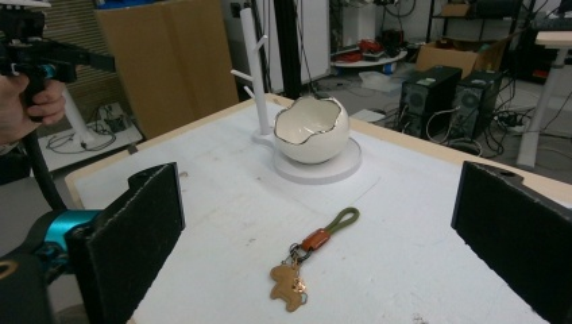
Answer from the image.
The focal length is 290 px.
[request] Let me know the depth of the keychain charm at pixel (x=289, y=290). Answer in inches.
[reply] 12.9 in
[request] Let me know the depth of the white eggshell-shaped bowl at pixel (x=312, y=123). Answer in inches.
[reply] 22.0 in
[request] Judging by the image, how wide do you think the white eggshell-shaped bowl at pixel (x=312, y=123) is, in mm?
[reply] 131 mm
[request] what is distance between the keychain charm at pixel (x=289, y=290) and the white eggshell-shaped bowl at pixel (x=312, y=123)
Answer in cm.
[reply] 32.1 cm
